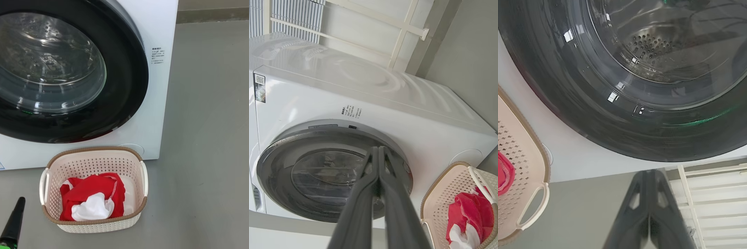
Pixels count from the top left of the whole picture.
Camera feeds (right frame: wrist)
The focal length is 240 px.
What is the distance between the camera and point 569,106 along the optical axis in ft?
1.333

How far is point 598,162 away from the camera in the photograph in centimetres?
52.6

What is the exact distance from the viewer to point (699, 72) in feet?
1.316

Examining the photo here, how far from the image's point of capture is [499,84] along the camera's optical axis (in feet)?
1.503

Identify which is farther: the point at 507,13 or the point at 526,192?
the point at 526,192

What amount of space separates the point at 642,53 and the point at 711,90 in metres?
0.134

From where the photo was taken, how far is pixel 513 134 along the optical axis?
49.5 cm

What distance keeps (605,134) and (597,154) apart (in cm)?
10.7

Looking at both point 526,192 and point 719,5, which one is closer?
point 719,5

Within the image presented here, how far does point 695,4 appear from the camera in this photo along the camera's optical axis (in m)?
0.358

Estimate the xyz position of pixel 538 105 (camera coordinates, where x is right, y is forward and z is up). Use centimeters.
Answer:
(-15.6, 47.0, 3.4)

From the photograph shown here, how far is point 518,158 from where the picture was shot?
20.28 inches

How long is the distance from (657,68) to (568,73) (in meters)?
0.151

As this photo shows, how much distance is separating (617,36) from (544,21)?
11.6 centimetres

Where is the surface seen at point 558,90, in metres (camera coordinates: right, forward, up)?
(-0.100, 0.395, 0.054)

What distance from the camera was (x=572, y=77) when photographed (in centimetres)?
39.2
